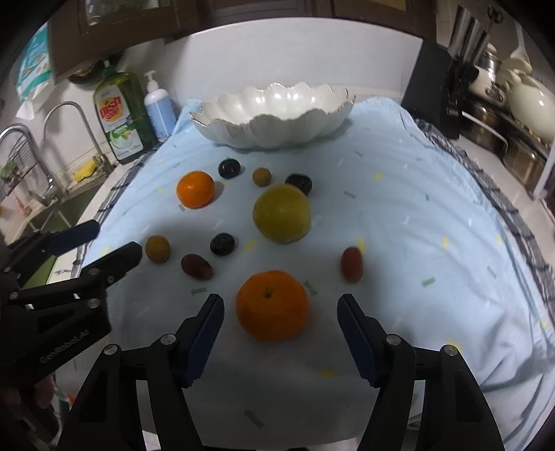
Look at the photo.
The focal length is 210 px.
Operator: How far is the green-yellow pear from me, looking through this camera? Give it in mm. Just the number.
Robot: 159
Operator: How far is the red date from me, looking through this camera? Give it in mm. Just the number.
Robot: 154
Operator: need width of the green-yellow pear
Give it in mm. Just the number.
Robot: 46
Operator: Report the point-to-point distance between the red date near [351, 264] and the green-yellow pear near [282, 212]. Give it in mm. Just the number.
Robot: 65
